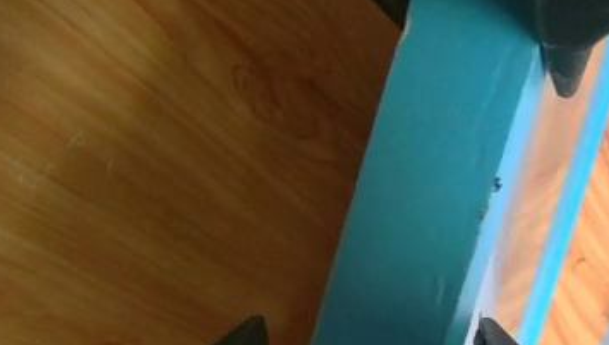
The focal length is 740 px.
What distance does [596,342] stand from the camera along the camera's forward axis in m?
0.540

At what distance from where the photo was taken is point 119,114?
22.6 centimetres

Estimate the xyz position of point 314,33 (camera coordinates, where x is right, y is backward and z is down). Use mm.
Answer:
(5, -273, -50)

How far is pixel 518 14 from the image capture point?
3.99 inches

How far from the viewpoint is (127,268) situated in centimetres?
23.8

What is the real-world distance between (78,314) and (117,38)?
0.270 feet

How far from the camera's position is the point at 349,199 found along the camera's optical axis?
11.96 inches

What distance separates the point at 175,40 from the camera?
235 millimetres

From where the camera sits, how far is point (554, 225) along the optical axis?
1.319 feet

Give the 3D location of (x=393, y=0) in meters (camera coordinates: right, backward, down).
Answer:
(0.013, -0.110, -0.025)

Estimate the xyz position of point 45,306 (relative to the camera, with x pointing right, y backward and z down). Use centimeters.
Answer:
(-7.4, -22.1, 3.9)

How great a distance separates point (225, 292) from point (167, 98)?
0.074 metres

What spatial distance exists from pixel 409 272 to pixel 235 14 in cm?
16.2

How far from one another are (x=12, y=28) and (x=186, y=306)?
105 mm

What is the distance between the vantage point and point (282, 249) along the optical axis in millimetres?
283

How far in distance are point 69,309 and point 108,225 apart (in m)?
0.027

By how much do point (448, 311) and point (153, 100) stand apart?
0.152m

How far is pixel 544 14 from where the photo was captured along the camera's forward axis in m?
0.089
